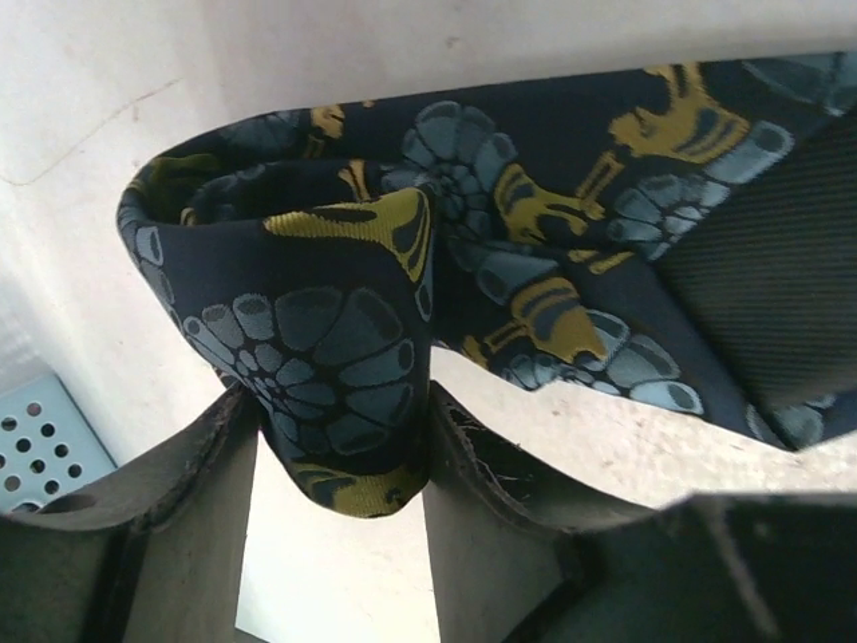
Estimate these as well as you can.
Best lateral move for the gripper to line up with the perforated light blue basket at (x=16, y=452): left.
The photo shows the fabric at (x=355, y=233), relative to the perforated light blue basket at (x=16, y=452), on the right.
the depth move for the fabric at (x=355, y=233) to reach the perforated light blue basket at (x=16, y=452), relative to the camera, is farther
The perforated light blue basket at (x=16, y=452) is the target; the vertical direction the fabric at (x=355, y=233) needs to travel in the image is down.
